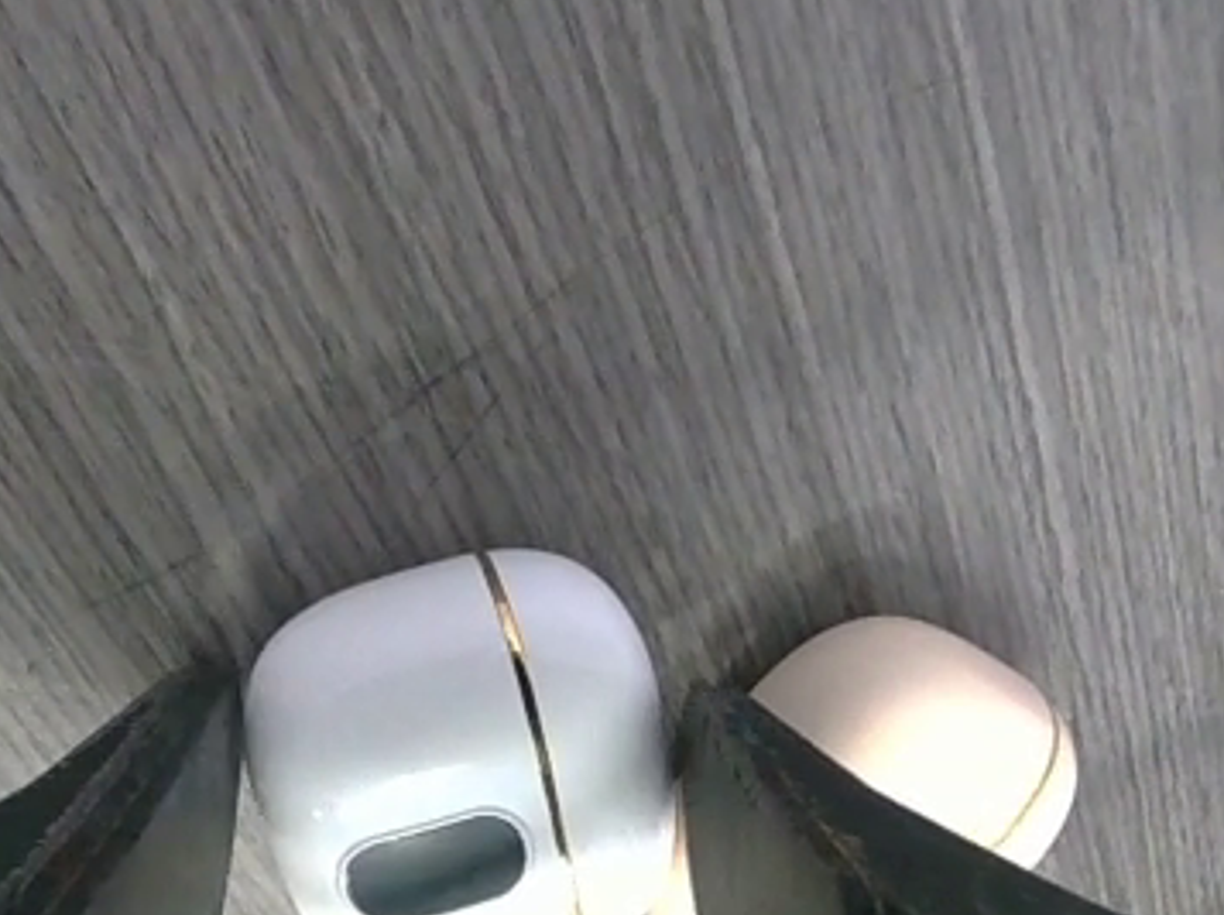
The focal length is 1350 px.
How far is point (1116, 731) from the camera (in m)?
0.190
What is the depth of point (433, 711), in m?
0.135
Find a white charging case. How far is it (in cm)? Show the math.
Location: (457, 728)
Endpoints: (270, 830), (658, 717)
Size in pixels = sqrt((658 - 270)^2 + (830 - 717)^2) = 404 px
Physical size: about 4.2 cm
Depth = focal length * physical size / size in pixels = 1350 * 4.2 / 404 = 14.0 cm
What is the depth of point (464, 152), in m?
0.128
